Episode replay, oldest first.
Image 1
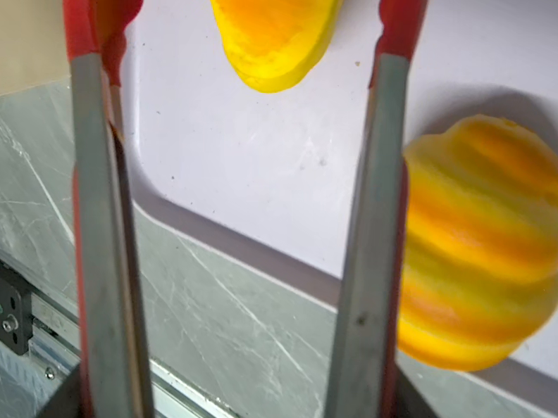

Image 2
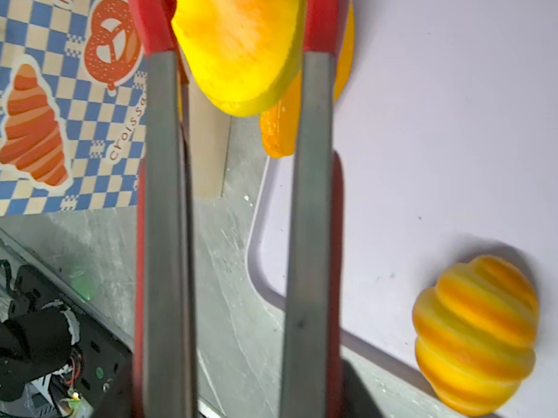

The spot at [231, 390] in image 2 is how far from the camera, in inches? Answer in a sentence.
The camera is separated from the spot at [231, 390] in image 2 by 17.7 inches.
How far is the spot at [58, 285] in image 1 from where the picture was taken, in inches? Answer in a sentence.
Looking through the camera, the spot at [58, 285] in image 1 is about 14.2 inches away.
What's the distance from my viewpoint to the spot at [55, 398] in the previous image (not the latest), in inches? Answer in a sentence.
The spot at [55, 398] in the previous image (not the latest) sits 3.1 inches from the camera.
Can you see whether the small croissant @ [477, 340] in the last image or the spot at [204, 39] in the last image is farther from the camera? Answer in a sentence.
Comparing the small croissant @ [477, 340] in the last image with the spot at [204, 39] in the last image, the object at greater depth is the small croissant @ [477, 340] in the last image.
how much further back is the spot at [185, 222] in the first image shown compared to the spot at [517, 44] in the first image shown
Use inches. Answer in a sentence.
Taking the spot at [517, 44] in the first image shown as the reference, the spot at [185, 222] in the first image shown is farther away by 3.8 inches.
